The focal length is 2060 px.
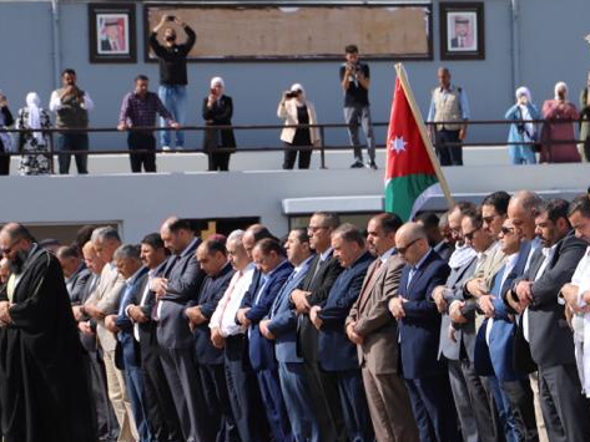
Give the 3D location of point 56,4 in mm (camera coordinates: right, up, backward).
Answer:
(-4409, 4017, -38260)

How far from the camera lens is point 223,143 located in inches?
1318

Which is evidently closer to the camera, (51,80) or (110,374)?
(110,374)

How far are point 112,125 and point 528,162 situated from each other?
9256mm

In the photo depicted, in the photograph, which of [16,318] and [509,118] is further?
[509,118]

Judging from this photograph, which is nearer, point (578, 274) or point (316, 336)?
point (578, 274)

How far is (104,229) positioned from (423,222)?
4812mm

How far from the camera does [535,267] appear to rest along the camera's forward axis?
1335 centimetres

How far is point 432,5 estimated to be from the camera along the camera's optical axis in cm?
3943

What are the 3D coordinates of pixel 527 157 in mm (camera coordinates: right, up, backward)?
(3767, 1033, -33404)

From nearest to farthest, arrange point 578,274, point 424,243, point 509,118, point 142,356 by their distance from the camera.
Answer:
point 578,274
point 424,243
point 142,356
point 509,118

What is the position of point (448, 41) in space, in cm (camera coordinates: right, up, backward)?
(297, 347, -3983)

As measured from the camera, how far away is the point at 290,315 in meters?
16.1

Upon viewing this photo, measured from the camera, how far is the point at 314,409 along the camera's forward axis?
16153mm

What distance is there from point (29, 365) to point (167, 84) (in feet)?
63.9

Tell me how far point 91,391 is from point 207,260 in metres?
1.48

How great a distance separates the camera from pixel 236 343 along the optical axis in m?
16.9

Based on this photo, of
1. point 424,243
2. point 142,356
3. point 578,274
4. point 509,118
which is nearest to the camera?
point 578,274

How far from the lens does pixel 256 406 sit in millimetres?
17006

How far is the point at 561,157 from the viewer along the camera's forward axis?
33.4 meters

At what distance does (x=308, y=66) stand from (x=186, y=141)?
3.65 metres

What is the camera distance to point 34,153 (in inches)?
1194

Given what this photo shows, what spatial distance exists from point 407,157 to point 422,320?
4441 mm
